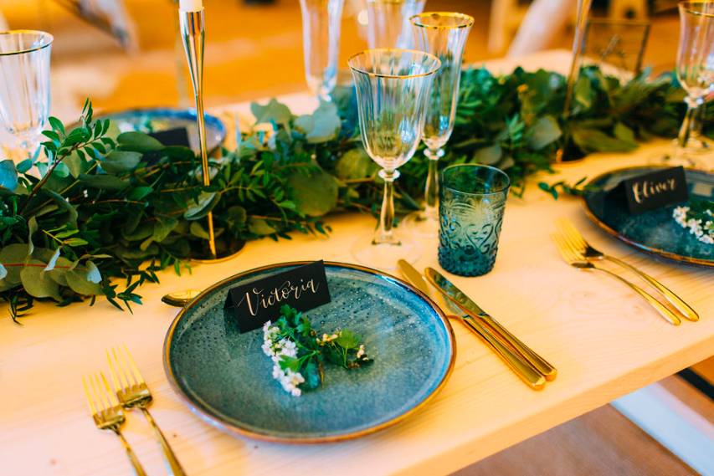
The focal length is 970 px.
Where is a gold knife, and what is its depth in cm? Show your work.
Pixel: (482, 333)
Endpoints: (398, 263), (542, 386)
Size in the image = sqrt((542 - 398)^2 + (386 - 263)^2) = 189 px
Real size ≈ 17.0 cm
Distance from the camera = focal length * real size / size in the image = 970 * 17.0 / 189 = 87.2 cm
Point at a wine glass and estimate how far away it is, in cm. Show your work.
Pixel: (438, 102)
Endpoints: (426, 236), (446, 12)
Size in the image = sqrt((446 - 426)^2 + (236 - 12)^2) = 225 px
Real size ≈ 23.8 cm
Distance from the camera = focal length * real size / size in the image = 970 * 23.8 / 225 = 102.6 cm
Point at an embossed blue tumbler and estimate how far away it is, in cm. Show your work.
Pixel: (470, 217)
Endpoints: (464, 275), (477, 165)
Size in the image = sqrt((477 - 464)^2 + (275 - 165)^2) = 111 px
Real size ≈ 11.1 cm
Distance from the camera = focal length * real size / size in the image = 970 * 11.1 / 111 = 97.0 cm
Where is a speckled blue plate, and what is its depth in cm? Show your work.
Pixel: (342, 395)
Endpoints: (166, 372), (453, 347)
Size in the image = sqrt((453 - 166)^2 + (372 - 347)^2) = 288 px
Real size ≈ 24.5 cm
Distance from the camera = focal length * real size / size in the image = 970 * 24.5 / 288 = 82.5 cm
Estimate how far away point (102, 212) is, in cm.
95.4
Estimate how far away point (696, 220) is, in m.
1.038
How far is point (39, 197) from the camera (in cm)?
92.7
